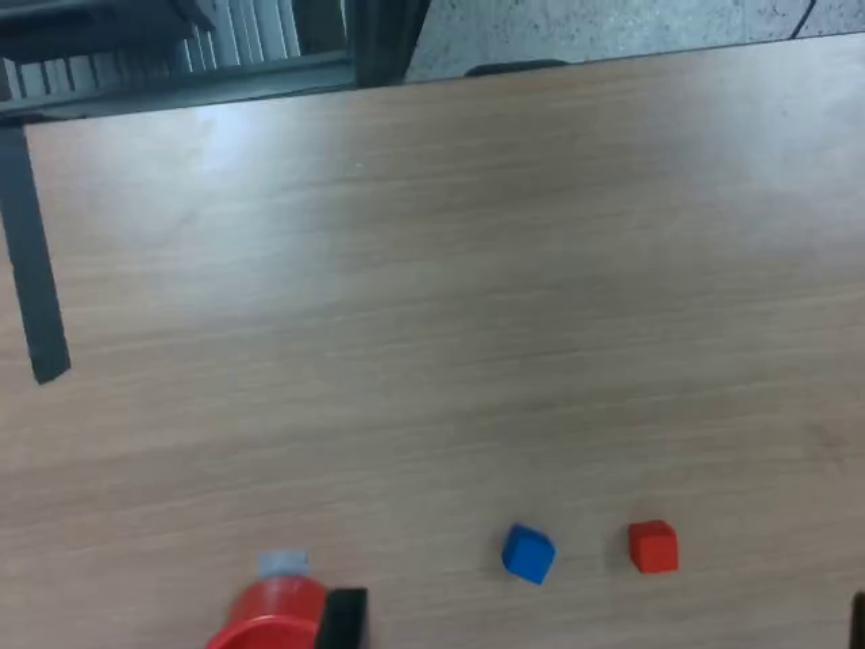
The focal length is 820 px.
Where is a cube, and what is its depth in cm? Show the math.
Pixel: (530, 553)
Edges: (505, 542), (550, 564)
Size in pixels = sqrt((550 - 505)**2 + (564 - 542)**2) = 50 px
True size ~ 3.2 cm
Depth = focal length * true size / size in pixels = 820 * 3.2 / 50 = 52.5 cm
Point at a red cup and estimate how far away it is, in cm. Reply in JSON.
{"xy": [277, 611], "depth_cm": 49.2}
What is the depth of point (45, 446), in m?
0.53
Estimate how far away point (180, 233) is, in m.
0.52
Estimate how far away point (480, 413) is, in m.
0.55
